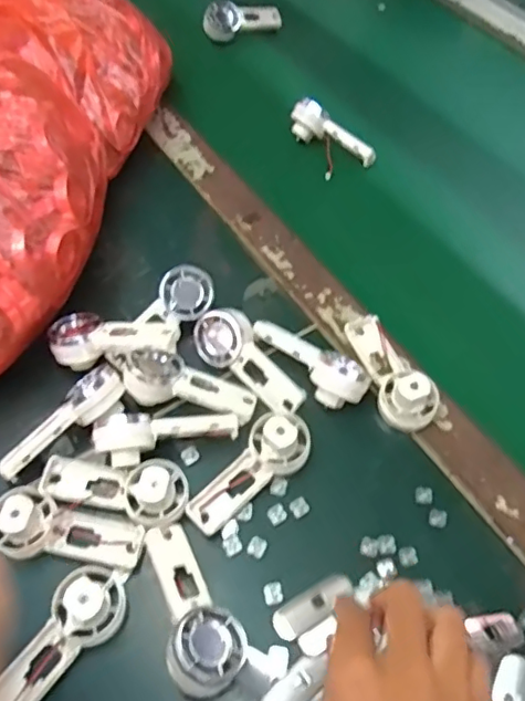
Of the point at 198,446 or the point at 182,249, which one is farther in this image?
the point at 182,249

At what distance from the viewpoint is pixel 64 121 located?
46.6 centimetres

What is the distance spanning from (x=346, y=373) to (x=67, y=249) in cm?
21.3

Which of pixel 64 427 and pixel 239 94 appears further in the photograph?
pixel 239 94

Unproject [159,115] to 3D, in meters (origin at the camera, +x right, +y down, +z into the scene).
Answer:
(-0.102, -0.234, 0.614)

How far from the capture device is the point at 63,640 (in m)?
0.360

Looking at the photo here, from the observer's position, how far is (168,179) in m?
0.564

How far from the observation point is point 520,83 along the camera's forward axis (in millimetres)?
715

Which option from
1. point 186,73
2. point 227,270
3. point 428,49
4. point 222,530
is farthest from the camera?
point 428,49

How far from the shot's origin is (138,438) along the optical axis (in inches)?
15.70

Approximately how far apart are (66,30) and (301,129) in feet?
0.762

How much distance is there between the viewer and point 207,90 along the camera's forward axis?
72.2 cm

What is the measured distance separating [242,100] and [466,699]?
635 mm

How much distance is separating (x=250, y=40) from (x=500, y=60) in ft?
0.973

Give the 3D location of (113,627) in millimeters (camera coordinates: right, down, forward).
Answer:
(-84, 154, 361)

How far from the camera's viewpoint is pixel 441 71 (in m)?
0.797

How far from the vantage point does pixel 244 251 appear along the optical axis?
52.8cm

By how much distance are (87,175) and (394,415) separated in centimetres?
28.4

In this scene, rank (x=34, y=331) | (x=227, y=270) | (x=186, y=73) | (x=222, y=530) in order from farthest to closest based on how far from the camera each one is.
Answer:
(x=186, y=73)
(x=227, y=270)
(x=34, y=331)
(x=222, y=530)

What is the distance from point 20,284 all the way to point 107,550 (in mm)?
179

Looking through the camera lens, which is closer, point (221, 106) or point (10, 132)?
point (10, 132)

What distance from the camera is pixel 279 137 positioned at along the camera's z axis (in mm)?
743

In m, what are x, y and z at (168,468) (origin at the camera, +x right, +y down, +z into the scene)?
(-0.060, 0.075, 0.406)
